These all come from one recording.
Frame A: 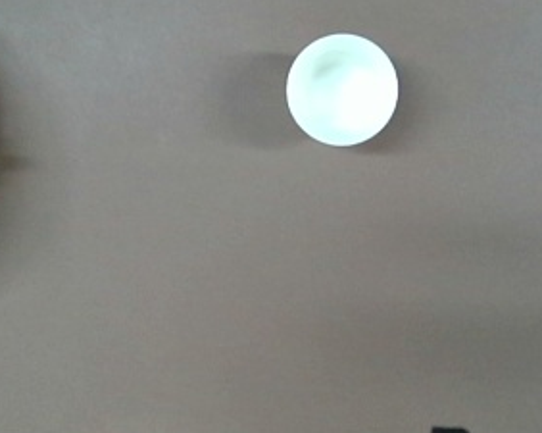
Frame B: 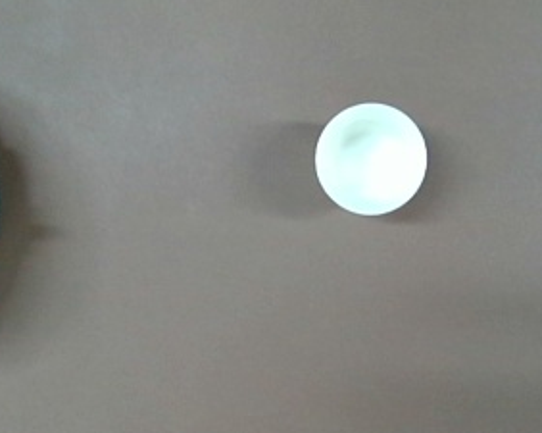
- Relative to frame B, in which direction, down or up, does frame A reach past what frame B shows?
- Down.
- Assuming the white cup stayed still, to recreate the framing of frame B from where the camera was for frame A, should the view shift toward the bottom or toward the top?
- Toward the top.
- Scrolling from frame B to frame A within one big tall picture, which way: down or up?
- Down.
